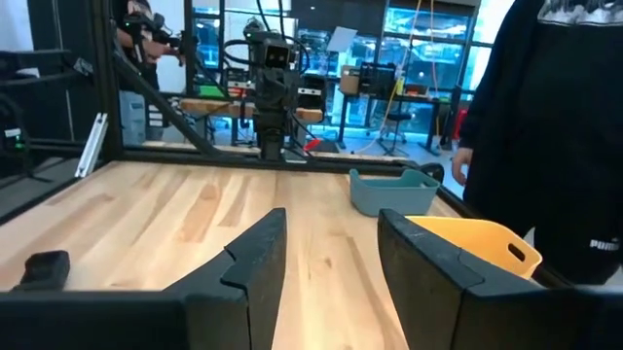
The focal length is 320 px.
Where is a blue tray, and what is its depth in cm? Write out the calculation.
Pixel: (403, 194)
Endpoints: (350, 192), (435, 192)
Size in the image = 435 - 350 = 85 px
Real size ≈ 15.0 cm
Distance from the camera = focal length × real size / size in the image = 320 × 15.0 / 85 = 56.5 cm
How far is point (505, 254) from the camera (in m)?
0.414
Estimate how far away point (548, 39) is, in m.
0.635
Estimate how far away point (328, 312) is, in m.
0.331
